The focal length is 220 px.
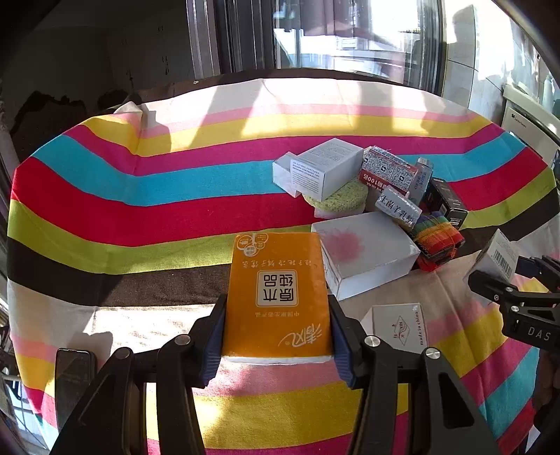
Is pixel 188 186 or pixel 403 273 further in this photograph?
pixel 188 186

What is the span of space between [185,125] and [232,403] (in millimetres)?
392

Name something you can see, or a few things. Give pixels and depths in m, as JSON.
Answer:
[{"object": "striped tablecloth", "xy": [139, 195], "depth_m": 0.271}, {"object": "orange tissue pack", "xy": [278, 298], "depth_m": 0.103}]

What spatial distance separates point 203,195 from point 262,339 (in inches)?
9.19

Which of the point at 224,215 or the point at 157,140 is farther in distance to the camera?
the point at 157,140

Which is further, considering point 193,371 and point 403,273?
point 403,273

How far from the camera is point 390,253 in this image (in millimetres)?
170

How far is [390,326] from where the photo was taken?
10.7cm

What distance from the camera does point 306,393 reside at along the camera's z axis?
0.12 metres

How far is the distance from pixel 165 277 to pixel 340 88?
41.0cm

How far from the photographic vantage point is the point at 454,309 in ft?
0.50

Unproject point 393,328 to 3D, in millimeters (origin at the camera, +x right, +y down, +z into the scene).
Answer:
(68, 52, 106)

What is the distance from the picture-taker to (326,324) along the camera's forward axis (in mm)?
94

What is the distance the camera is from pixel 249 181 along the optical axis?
29.2cm

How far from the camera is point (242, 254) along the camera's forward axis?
118 mm

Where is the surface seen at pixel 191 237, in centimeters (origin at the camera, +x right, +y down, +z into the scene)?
(-9.9, -0.2, 23.6)

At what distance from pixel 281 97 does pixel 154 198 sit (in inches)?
10.45

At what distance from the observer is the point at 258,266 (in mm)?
113
